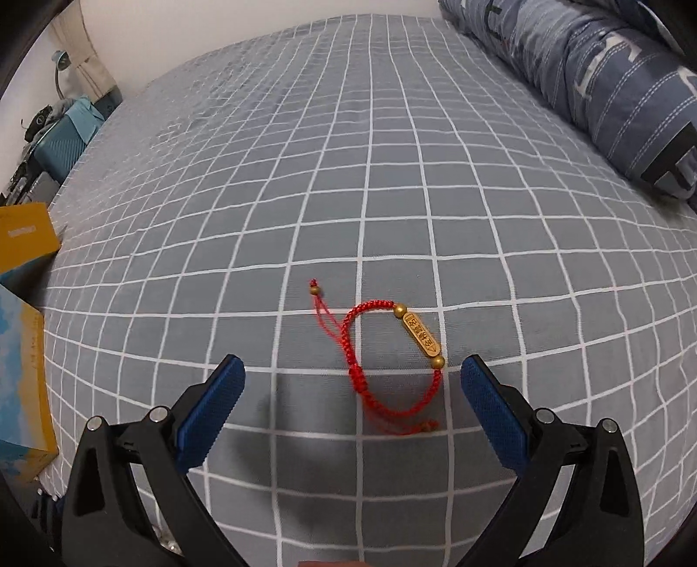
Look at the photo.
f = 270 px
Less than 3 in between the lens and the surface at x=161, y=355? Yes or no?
No.
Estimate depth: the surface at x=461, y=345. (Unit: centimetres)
Approx. 14.3 cm.
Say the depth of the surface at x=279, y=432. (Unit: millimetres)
Approx. 131 mm.
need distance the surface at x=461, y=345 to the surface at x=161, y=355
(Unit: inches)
Approx. 8.1 in.
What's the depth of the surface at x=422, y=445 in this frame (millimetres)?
Approx. 122 mm.
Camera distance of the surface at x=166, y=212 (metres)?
Approx. 0.242 m.
